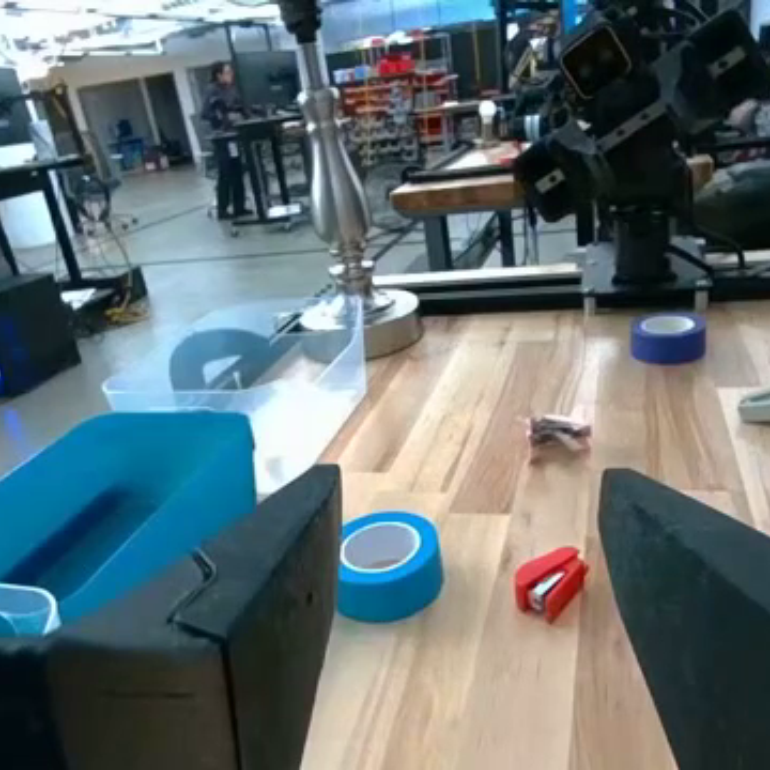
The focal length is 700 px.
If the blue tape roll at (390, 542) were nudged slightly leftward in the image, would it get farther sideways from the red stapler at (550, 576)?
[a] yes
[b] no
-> [a]
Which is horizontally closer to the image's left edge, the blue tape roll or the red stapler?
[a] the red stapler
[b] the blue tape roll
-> [b]
